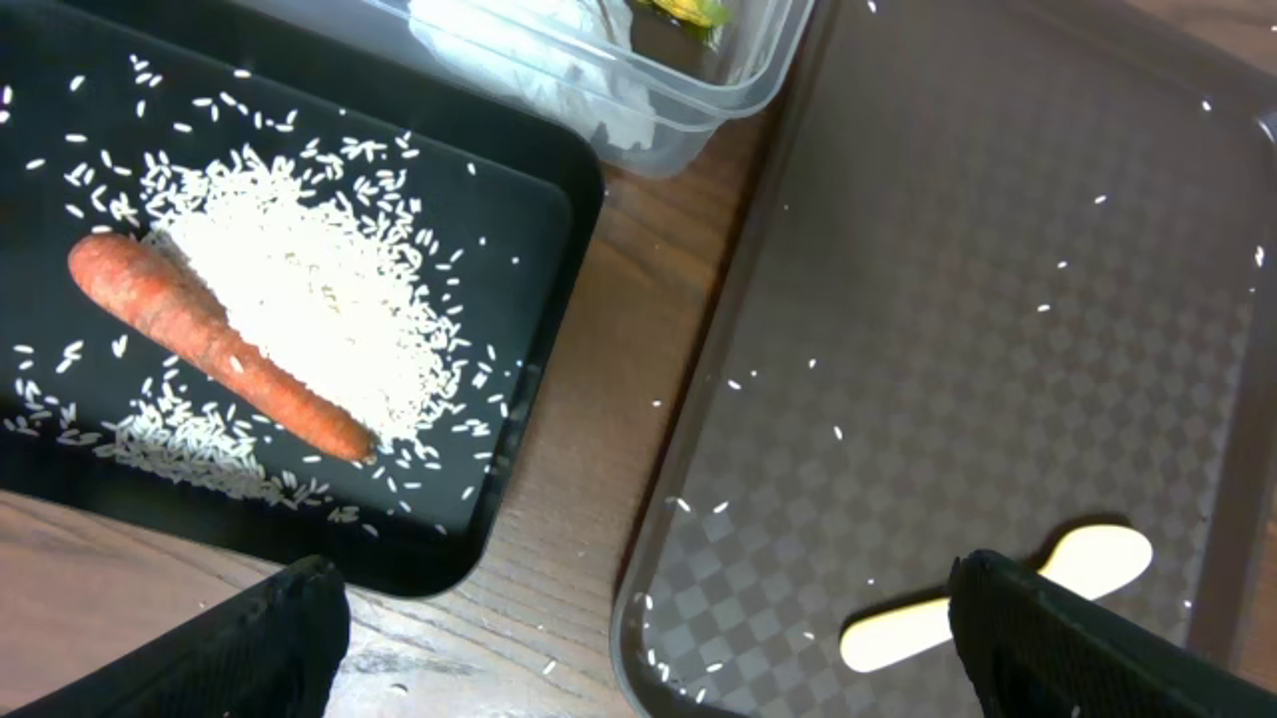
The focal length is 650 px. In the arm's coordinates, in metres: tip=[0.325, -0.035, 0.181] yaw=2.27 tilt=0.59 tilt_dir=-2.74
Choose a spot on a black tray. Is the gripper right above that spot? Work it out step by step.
Black tray: pixel (525, 202)
Where the gripper would land: (556, 483)
Error right in the picture ≈ -0.016 m
Error up in the picture ≈ 0.123 m
Picture right, in the arm's axes = (cos(yaw), sin(yaw)) = (cos(2.27), sin(2.27)) = (-0.644, 0.765)
Picture up, in the arm's axes = (-sin(yaw), cos(yaw)) = (-0.765, -0.644)
Move = error right × picture right + error up × picture up = -0.016 × (-0.644, 0.765) + 0.123 × (-0.765, -0.644) = (-0.084, -0.091) m
New position = tip + move = (0.325, -0.035) + (-0.084, -0.091) = (0.241, -0.126) m
Length of the move = √((-0.084)² + (-0.091)²) = 0.124 m
Lined up (within 0.02 m)? 0.124 ≥ 0.02, so no
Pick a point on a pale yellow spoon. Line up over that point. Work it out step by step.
Pale yellow spoon: pixel (1102, 557)
Where the gripper would land: (556, 483)
Error right in the picture ≈ 0.263 m
Error up in the picture ≈ -0.037 m
Picture right, in the arm's axes = (cos(yaw), sin(yaw)) = (cos(2.27), sin(2.27)) = (-0.644, 0.765)
Picture up, in the arm's axes = (-sin(yaw), cos(yaw)) = (-0.765, -0.644)
Move = error right × picture right + error up × picture up = 0.263 × (-0.644, 0.765) + (-0.037) × (-0.765, -0.644) = (-0.141, 0.225) m
New position = tip + move = (0.325, -0.035) + (-0.141, 0.225) = (0.184, 0.190) m
Length of the move = √((-0.141)² + 0.225²) = 0.266 m
Lined up to begin with (within 0.02 m)? 0.266 ≥ 0.02, so no
